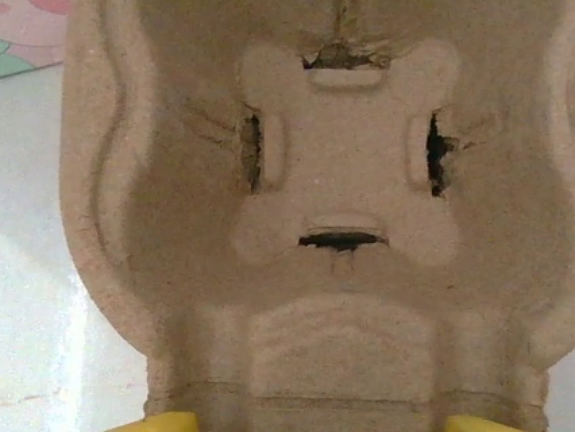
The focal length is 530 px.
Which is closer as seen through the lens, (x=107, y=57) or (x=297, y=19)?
(x=107, y=57)

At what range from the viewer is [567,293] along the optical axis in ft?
0.272

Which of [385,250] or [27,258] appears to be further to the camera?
[27,258]

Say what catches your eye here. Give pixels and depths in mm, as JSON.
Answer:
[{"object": "carrier", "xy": [343, 195], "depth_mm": 117}]

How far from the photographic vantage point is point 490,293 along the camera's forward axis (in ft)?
0.299

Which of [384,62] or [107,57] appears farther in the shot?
[384,62]

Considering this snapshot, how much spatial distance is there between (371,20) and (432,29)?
0.013 m

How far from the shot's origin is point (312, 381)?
0.279 ft

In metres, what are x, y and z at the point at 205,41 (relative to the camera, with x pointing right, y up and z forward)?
(-0.016, 0.035, 0.109)

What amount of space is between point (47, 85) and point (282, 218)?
0.124 m

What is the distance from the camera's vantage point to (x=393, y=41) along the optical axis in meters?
0.121

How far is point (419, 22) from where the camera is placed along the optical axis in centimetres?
11.6

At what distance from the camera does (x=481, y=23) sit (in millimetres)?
107

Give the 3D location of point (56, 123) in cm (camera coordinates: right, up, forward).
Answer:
(-8.1, 3.2, 19.2)

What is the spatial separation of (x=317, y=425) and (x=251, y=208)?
0.164 feet

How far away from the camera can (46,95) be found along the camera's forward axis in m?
0.194

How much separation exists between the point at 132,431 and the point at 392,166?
0.244 ft

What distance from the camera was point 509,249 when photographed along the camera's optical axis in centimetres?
9.6
